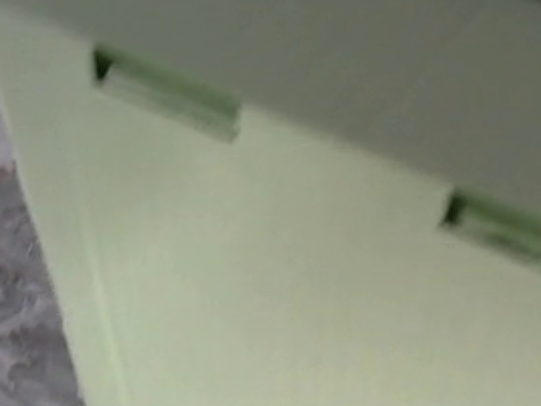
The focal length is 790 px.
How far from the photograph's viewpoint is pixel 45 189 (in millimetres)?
118

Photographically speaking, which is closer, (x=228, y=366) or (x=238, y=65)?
(x=238, y=65)

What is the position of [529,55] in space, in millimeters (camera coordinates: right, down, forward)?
(32, -18, 94)

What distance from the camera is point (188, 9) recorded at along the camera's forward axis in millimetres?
100

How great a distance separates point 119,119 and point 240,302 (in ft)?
0.093

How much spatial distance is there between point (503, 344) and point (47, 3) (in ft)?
0.221

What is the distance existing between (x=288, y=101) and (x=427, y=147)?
1.6cm

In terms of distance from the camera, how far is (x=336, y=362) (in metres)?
0.104

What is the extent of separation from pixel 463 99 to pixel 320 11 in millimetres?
23

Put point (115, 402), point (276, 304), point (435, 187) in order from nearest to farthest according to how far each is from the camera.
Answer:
1. point (435, 187)
2. point (276, 304)
3. point (115, 402)

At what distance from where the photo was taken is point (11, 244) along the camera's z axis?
9.32 inches

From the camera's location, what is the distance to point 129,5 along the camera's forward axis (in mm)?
101

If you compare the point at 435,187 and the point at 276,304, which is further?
the point at 276,304

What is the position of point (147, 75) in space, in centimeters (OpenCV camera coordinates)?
(-1.4, -1.4, 9.6)

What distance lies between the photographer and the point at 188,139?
9.5 centimetres

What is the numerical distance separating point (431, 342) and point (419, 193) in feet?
0.070

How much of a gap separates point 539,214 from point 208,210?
4.2 centimetres

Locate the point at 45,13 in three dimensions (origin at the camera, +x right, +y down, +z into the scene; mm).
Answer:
(-26, -22, 99)

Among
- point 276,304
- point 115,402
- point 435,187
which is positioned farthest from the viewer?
point 115,402

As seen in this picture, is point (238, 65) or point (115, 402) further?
point (115, 402)

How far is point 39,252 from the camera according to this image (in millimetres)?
230

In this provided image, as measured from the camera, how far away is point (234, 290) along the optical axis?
107mm

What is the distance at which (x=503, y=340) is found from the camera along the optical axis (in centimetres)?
8.4
